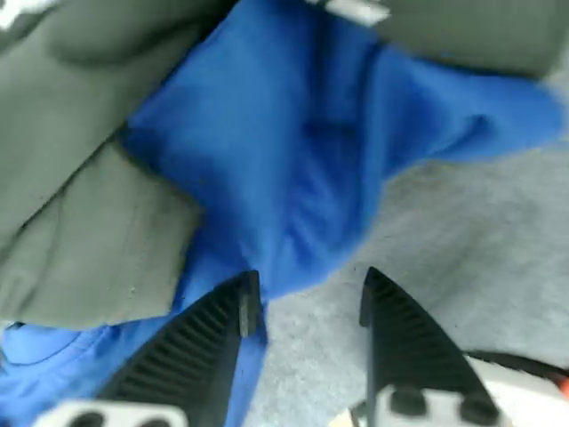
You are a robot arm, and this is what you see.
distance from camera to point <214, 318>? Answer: 109 millimeters.
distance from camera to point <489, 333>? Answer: 190 millimeters.
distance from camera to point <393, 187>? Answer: 168 millimeters.
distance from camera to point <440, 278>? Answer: 181 millimeters.
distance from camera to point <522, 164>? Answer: 163 millimeters.
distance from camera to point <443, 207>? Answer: 170 millimeters.
